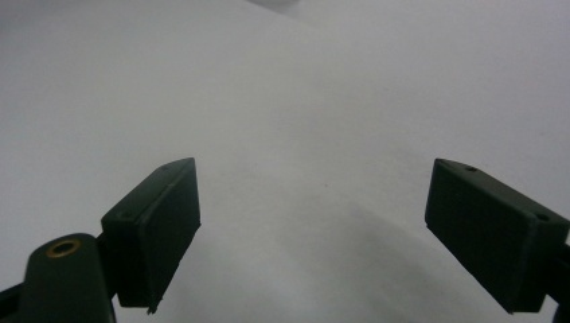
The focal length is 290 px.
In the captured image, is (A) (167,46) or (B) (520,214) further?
(A) (167,46)

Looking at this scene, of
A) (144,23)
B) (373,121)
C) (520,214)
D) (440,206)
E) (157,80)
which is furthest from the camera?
(144,23)

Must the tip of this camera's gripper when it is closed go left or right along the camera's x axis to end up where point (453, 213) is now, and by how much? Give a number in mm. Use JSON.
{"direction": "right", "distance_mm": 40}

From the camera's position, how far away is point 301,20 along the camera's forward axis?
199 mm

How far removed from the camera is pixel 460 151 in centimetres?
14.2

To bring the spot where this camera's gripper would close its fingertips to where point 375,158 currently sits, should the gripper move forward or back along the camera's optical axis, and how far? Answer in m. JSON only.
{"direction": "forward", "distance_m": 0.032}

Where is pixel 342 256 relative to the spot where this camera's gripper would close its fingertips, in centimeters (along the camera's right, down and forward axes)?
(1.6, 3.4, 1.2)

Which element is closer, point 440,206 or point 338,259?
point 440,206

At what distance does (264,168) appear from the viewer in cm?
14.8

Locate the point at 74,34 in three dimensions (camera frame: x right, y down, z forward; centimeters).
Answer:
(-15.8, -9.5, 21.8)

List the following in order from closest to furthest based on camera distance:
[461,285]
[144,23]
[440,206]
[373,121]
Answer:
1. [440,206]
2. [461,285]
3. [373,121]
4. [144,23]

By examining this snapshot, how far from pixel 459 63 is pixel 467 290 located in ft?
0.404

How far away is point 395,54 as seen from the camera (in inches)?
6.92

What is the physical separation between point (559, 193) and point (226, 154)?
0.155 m

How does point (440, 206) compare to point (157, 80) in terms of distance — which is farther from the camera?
point (157, 80)

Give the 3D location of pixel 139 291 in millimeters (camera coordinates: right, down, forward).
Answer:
(-33, 30, 67)

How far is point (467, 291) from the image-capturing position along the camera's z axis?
0.114 m

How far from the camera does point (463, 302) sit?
0.112 meters

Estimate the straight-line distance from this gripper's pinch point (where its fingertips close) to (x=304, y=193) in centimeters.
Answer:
2.9

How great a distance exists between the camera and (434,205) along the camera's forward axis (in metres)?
0.092

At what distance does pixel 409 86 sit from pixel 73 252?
0.165 meters

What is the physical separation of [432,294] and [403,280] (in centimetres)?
1.1

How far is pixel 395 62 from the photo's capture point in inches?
6.80

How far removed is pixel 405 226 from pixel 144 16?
229 mm

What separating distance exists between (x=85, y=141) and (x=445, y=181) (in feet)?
0.602

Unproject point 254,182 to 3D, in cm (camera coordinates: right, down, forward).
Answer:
(-1.5, 1.1, 14.5)

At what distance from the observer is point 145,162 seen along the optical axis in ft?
0.517
